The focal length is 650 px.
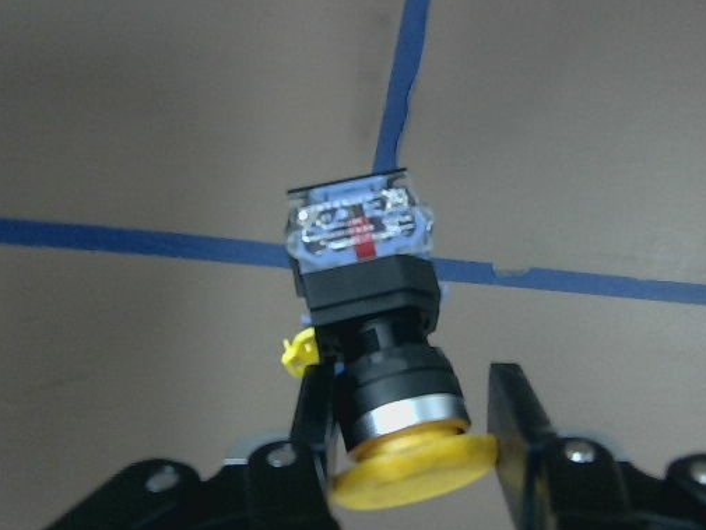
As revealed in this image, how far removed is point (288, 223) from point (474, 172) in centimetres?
11.7

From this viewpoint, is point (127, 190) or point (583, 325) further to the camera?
point (583, 325)

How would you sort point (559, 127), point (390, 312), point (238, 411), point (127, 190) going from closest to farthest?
point (390, 312) < point (127, 190) < point (559, 127) < point (238, 411)

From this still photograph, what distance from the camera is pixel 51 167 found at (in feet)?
0.748

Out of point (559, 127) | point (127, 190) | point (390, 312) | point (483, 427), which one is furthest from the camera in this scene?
point (483, 427)

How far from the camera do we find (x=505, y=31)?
9.36 inches

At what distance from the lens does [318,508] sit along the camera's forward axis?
94mm

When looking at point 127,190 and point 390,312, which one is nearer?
point 390,312

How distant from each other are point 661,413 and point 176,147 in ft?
0.855

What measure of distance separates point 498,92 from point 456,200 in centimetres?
4.4

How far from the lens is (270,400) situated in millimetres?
279

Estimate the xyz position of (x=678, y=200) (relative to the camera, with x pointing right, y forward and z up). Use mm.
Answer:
(141, 278, 28)

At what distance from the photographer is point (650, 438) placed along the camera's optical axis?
0.328 meters

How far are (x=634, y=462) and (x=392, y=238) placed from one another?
242 millimetres

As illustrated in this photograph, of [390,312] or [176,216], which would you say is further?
[176,216]

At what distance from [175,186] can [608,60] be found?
0.172 metres

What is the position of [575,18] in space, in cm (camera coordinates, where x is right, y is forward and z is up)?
(8.3, 24.1, 9.2)

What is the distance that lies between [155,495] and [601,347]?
0.245m

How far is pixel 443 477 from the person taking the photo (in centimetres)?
14.2

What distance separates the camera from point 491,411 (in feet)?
0.500

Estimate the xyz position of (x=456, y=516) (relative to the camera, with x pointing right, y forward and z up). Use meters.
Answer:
(0.051, 0.323, -0.123)

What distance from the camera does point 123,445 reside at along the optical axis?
0.901ft

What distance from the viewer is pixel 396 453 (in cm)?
13.9
